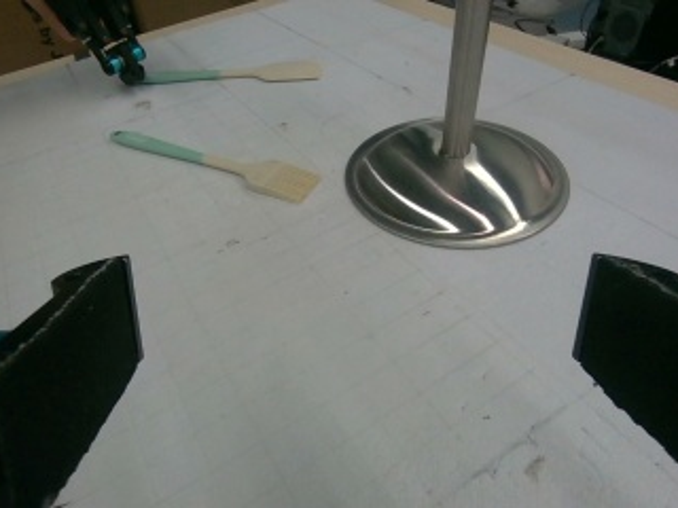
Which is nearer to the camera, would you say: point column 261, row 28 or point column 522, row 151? Point column 522, row 151
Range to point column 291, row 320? 24.4 centimeters
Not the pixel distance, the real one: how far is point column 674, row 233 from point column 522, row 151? 10.4 centimeters
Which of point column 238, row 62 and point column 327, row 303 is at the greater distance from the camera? Point column 238, row 62
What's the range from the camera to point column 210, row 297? 25.9 centimeters
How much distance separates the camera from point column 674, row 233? 27.4 centimeters
